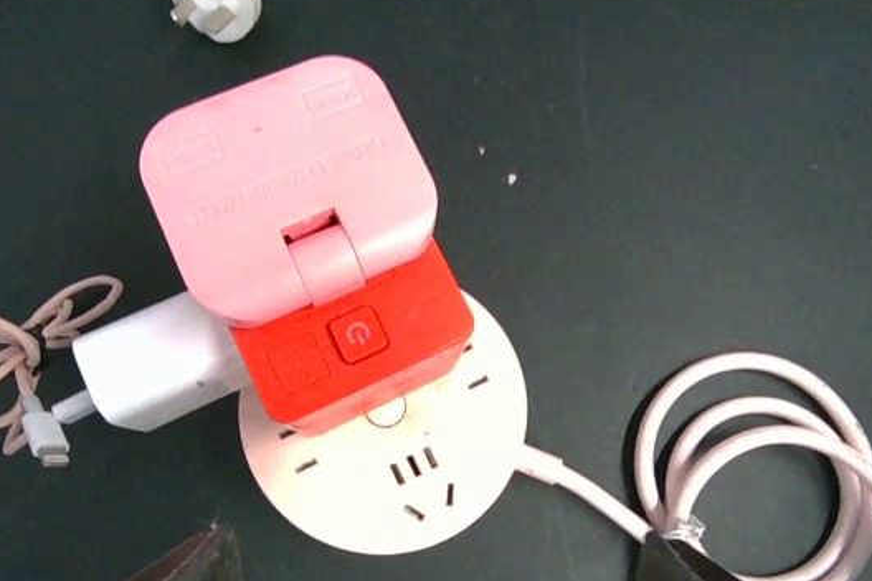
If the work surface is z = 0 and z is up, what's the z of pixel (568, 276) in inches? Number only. 0.0
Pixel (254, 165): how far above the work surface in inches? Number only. 4.0
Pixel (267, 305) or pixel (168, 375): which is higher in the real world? pixel (267, 305)
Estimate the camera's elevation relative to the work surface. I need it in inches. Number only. 10.0
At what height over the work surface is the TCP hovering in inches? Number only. 6.1
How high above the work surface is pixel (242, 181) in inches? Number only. 4.0
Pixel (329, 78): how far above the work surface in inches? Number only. 4.0
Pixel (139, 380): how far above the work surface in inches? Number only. 2.9
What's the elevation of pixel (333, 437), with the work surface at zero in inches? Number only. 1.1
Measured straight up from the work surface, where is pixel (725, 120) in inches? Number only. 0.0
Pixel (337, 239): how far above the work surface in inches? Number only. 4.1
